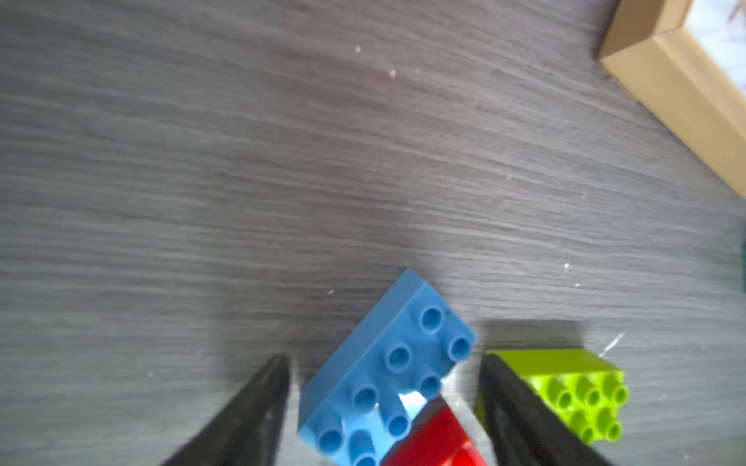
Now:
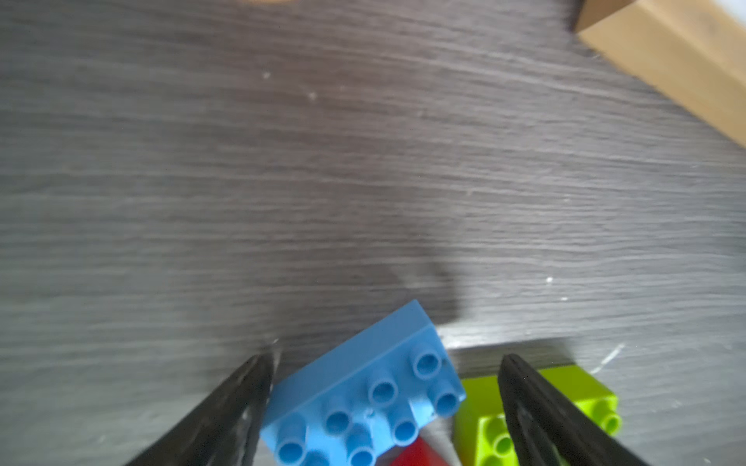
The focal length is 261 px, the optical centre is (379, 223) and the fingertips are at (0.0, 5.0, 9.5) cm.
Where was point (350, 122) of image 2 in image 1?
[419, 100]
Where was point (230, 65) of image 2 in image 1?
[330, 35]
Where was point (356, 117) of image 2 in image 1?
[425, 97]
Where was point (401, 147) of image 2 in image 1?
[458, 129]
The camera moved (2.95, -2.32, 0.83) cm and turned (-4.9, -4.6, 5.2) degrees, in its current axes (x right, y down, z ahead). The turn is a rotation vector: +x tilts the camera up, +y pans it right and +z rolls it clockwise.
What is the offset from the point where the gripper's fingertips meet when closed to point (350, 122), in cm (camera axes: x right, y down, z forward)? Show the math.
Match in image 1: (419, 100)
Lens distortion: small
With the camera's turn undone = (419, 100) rotated by (4.9, 4.6, -5.2) degrees = (430, 65)
Parallax in x = 430 - 350 = 80 px
Pixels from centre = 430 - 379 = 51 px
Depth = (focal length × move right - pixels from centre × move ahead) / parallax = (261 × 2.95 - 51 × 0.83) / 80 = (769.95 - 42.33) / 80 = 727.62 / 80 = 9.1 cm
Right of the camera ≈ -1.0 cm
Down from the camera ≈ -3.3 cm
From the fingertips = (right, down, depth) - fingertips = (-1.0, -3.3, 9.1) - (0.0, 5.0, 9.5) = (-1.0, -8.3, -0.4) cm
Would closing now pinch that exact spot? no
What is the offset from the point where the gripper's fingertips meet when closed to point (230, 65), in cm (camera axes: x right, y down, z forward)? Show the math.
Match in image 1: (330, 35)
Lens distortion: small
With the camera's turn undone = (330, 35) rotated by (4.9, 4.6, -5.2) degrees = (330, 7)
Parallax in x = 330 - 230 = 100 px
Pixels from centre = 330 - 379 = -49 px
Depth = (focal length × move right - pixels from centre × move ahead) / parallax = (261 × 2.95 - (-49) × 0.83) / 100 = (769.95 - (-40.67)) / 100 = 810.62 / 100 = 8.1 cm
Right of the camera ≈ -4.7 cm
Down from the camera ≈ -4.6 cm
From the fingertips = (right, down, depth) - fingertips = (-4.7, -4.6, 8.1) - (0.0, 5.0, 9.5) = (-4.7, -9.6, -1.4) cm
Would closing now pinch that exact spot? no
